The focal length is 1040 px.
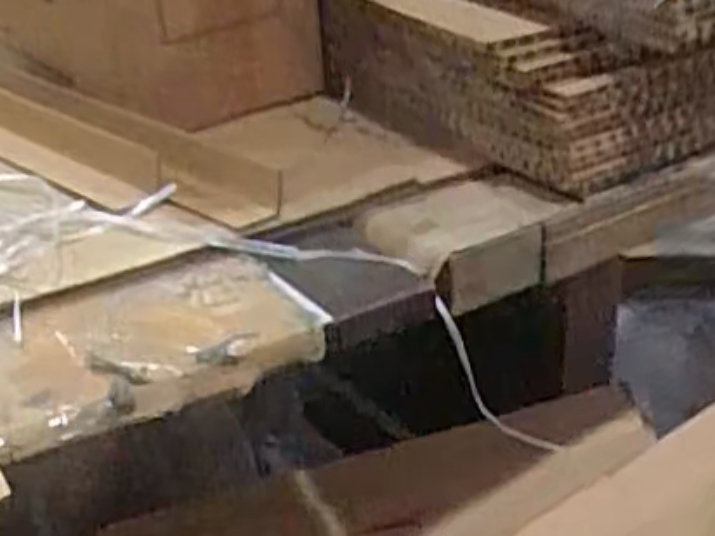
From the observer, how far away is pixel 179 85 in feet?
3.951

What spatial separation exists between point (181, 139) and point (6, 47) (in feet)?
1.506

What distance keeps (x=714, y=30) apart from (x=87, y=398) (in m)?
0.618

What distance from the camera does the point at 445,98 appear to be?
107.1 cm

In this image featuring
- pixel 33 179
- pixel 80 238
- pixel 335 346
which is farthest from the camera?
pixel 33 179

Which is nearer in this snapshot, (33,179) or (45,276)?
(45,276)

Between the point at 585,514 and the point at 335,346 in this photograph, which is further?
the point at 585,514

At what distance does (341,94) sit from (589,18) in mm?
343

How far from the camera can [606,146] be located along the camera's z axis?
98.3 cm

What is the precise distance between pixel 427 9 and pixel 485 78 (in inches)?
7.30

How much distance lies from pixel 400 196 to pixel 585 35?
0.228m

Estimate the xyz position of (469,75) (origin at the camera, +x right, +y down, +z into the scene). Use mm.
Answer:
(106, -182, 1002)

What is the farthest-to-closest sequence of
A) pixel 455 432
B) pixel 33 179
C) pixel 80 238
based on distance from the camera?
pixel 455 432, pixel 33 179, pixel 80 238

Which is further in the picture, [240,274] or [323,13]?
[323,13]

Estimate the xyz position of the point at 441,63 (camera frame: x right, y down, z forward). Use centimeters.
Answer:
(8.2, -19.8, 102.5)

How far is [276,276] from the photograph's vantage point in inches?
35.35

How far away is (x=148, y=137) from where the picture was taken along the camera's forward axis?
1022 millimetres

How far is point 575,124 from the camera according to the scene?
3.150 feet

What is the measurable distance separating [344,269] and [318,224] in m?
0.074

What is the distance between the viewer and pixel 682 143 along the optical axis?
101.7 cm

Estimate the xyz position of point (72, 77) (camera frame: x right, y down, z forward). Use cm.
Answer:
(-34.4, -22.9, 127.9)

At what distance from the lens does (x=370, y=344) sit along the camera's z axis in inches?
32.85

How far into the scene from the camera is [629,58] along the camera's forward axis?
0.960 metres
